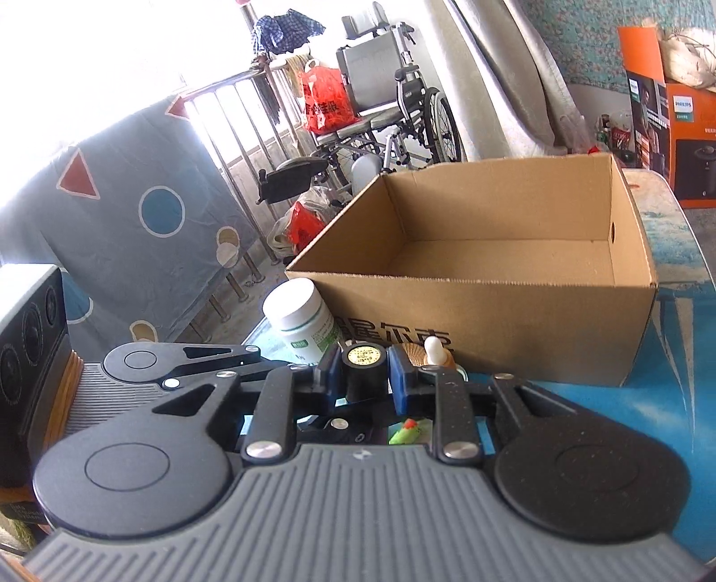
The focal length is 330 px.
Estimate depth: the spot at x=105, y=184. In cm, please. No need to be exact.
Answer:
99 cm
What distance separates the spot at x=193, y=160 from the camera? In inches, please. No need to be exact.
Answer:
53 in
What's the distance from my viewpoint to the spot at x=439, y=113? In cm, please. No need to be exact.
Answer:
150 cm
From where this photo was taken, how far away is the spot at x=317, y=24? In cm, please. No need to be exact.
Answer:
135 cm
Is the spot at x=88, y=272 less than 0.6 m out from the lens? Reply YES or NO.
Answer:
NO
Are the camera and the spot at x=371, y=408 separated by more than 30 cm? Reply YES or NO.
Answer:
NO
